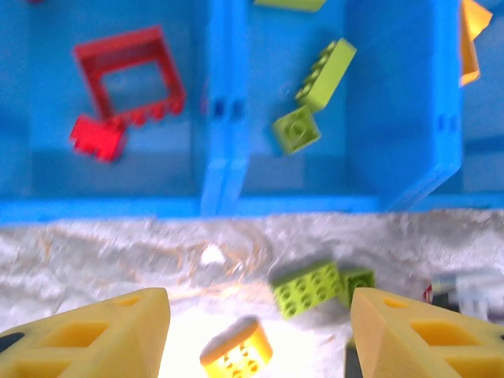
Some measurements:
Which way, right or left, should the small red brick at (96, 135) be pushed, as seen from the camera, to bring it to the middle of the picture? right
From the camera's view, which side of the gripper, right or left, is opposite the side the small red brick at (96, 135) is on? right
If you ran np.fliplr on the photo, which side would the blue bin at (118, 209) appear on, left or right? right
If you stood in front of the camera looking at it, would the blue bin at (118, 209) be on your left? no
